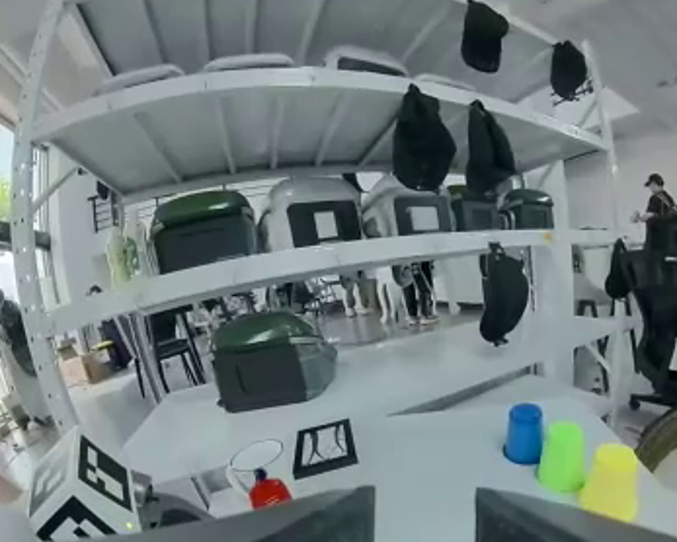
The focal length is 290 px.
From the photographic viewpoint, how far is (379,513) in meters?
0.299

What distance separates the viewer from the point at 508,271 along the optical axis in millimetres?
701

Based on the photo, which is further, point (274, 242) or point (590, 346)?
point (590, 346)

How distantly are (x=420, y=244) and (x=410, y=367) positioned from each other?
0.409 meters

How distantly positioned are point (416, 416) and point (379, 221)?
62.2 centimetres

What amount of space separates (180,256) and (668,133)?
5.611 metres

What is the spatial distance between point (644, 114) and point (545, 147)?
11.786 feet

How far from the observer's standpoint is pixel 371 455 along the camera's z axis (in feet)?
1.437

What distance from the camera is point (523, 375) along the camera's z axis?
151.4cm

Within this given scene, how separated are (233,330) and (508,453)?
72.0cm

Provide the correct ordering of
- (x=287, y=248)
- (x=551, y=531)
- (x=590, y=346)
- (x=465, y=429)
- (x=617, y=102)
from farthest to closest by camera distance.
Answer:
1. (x=617, y=102)
2. (x=590, y=346)
3. (x=287, y=248)
4. (x=465, y=429)
5. (x=551, y=531)

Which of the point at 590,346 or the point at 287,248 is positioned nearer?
the point at 287,248

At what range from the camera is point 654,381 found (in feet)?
2.408

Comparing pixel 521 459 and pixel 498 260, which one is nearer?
pixel 521 459

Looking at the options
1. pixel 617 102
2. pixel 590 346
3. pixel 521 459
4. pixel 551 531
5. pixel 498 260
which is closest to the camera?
pixel 551 531

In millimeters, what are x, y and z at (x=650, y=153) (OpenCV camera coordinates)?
(4284, -2140, 2813)

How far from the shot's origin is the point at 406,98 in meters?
0.721

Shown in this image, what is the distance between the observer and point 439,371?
797 millimetres

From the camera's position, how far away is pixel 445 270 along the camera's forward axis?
12.351 ft

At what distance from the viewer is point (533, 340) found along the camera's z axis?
92.2 cm

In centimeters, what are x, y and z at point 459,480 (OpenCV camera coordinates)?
(15.6, 29.0, 31.5)

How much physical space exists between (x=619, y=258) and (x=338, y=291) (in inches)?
192.38

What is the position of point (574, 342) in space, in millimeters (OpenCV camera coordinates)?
(894, 237, 865)
